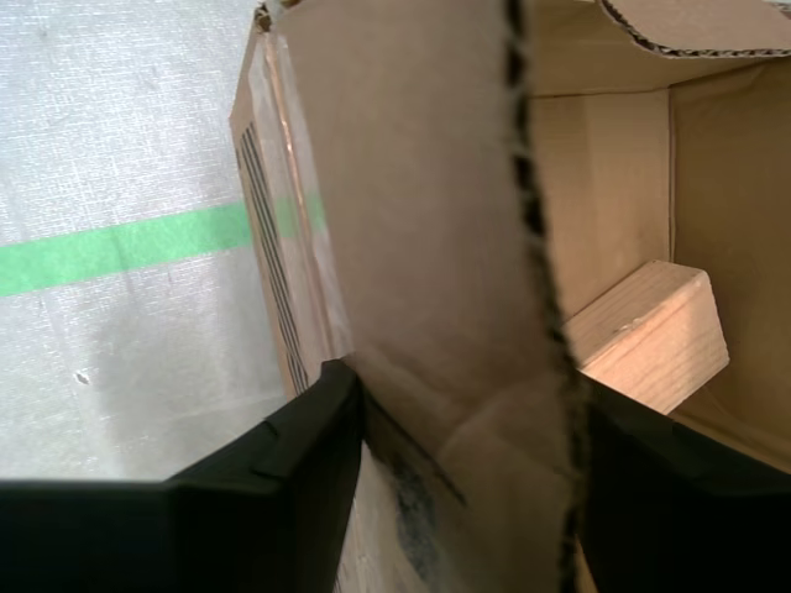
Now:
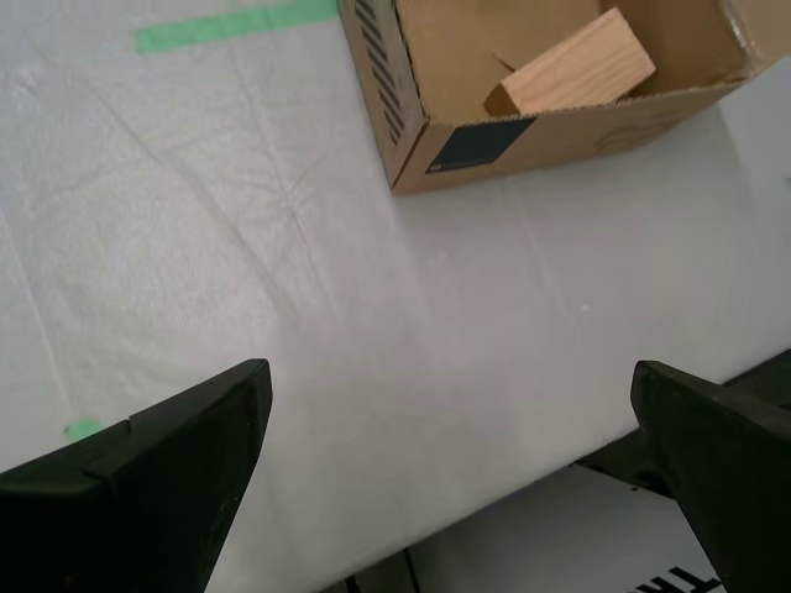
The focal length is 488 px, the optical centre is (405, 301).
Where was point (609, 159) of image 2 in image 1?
hidden
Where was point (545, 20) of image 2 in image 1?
[588, 242]
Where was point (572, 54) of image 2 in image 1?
[627, 359]
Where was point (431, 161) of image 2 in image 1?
out of view
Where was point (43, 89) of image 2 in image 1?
out of view
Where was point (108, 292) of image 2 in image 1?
out of view
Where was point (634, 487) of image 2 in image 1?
out of view
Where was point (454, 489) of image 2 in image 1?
out of view
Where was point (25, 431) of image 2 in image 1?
out of view
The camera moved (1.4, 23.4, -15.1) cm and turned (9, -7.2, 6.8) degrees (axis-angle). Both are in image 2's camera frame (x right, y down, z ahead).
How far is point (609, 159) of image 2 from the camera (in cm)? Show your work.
Same point in image 1: hidden, so can't triangulate
Depth ≈ 41.1 cm
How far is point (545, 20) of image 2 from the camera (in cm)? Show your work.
Same point in image 1: (588, 242)
Lens distortion: small
Without the rotation = (588, 242) rotated by (-9, 7.2, -6.8) degrees = (655, 292)
Disparity in y = 292 − 20 = 272 px
Pixels from centre = 292 − 301 = -9 px
Depth = (focal length × move down − pixels from centre × move ahead) ÷ disparity = (488 × 23.4 − (-9) × (-15.1)) ÷ 272 = (11419.2 − 135.9) ÷ 272 = 11283.3 ÷ 272 = 41.5 cm
